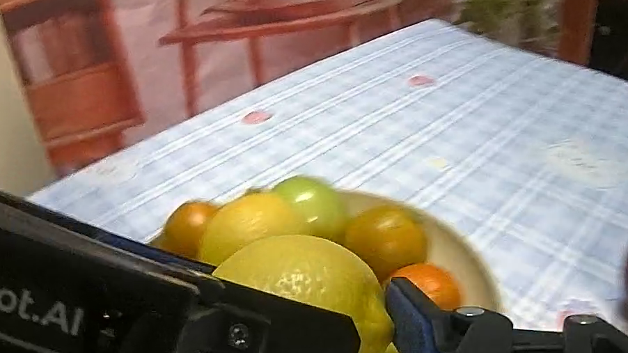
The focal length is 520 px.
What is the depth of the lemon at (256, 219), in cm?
23.1
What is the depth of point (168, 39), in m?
0.884
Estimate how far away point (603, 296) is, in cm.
22.4
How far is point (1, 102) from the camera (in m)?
0.857
